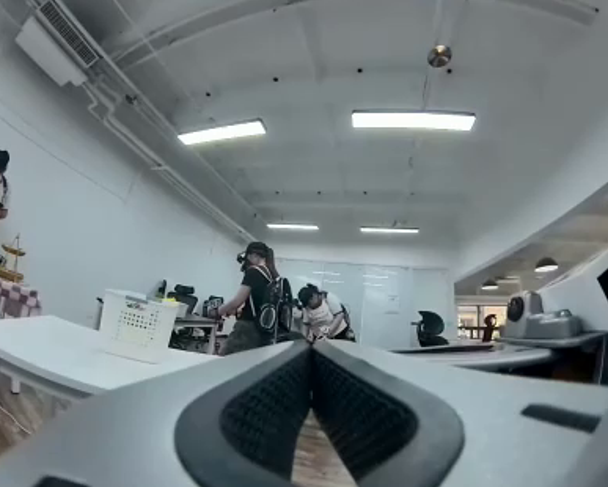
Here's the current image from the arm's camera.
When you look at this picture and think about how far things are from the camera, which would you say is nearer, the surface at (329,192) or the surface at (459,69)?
the surface at (459,69)

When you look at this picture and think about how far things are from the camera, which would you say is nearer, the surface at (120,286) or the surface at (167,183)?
the surface at (120,286)

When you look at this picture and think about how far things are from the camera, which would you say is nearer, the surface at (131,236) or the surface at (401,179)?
the surface at (131,236)

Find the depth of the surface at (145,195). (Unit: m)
3.49 meters

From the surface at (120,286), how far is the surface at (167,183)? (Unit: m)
1.96 meters

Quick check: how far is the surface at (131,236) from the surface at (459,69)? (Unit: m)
5.05 meters

